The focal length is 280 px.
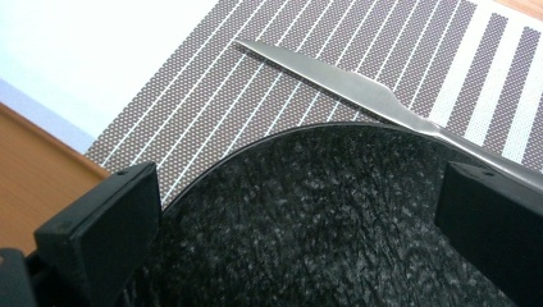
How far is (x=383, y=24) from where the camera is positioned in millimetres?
186

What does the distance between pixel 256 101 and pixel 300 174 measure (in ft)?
0.181

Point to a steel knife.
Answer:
(357, 90)

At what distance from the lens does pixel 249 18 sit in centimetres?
18.1

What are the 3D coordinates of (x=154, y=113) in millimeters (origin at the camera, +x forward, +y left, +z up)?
(155, 65, 22)

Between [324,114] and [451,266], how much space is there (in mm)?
97

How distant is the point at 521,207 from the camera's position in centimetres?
6.2

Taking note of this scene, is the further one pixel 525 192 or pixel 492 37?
pixel 492 37

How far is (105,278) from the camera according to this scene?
63mm

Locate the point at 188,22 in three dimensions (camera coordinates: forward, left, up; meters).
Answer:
(0.177, 0.053, 0.084)

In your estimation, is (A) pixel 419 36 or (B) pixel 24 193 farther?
(A) pixel 419 36

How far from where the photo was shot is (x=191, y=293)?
4.45 inches

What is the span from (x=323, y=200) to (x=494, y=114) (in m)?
0.126

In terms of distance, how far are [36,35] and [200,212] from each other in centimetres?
15.6

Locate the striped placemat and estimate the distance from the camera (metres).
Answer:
[256, 82], 0.165 metres

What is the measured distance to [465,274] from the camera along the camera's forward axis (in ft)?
0.409

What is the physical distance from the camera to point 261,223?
12.4 cm

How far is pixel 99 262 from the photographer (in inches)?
2.39

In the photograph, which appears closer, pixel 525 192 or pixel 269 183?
pixel 525 192
